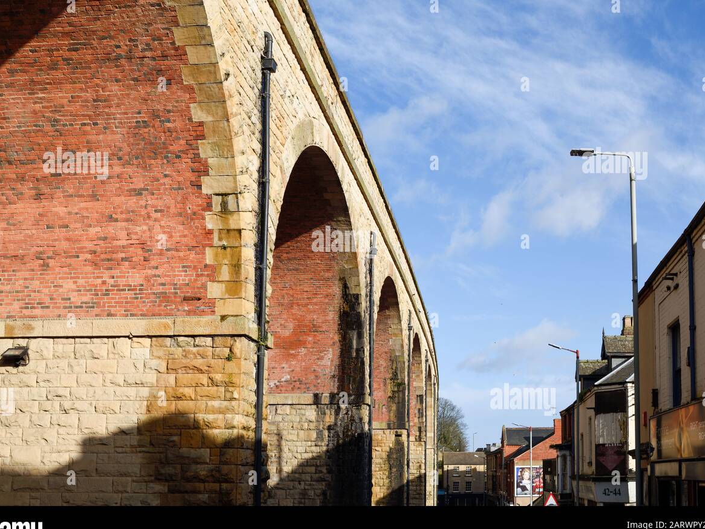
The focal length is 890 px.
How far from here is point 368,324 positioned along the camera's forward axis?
18168mm

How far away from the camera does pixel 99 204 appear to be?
9.85 m

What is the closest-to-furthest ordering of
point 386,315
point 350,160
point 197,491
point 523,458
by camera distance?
point 197,491, point 350,160, point 386,315, point 523,458

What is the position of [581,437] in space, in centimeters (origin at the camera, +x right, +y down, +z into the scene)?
(950, 718, 3698)

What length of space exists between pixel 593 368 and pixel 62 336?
33.3 metres

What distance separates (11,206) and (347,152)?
7289 mm

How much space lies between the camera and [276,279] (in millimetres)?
17517

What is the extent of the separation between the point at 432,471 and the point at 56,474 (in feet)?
108

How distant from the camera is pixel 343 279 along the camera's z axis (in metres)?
17.6

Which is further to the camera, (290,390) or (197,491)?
(290,390)

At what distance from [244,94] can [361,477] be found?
34.3 ft

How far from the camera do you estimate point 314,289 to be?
17.7 metres

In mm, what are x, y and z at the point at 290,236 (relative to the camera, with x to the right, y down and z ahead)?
(-1180, -532, 16822)

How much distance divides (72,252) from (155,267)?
1009 millimetres

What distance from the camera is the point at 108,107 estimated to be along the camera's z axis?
9698 mm

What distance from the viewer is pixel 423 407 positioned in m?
36.1

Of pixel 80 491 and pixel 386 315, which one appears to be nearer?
pixel 80 491

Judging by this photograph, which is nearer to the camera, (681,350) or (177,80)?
(177,80)

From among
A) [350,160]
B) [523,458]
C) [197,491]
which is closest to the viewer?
[197,491]

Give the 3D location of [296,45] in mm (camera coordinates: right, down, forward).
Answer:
(-781, -3043, 12349)

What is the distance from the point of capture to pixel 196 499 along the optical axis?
9126 mm

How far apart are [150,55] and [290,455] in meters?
10.8

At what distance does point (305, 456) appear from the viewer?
18217 mm
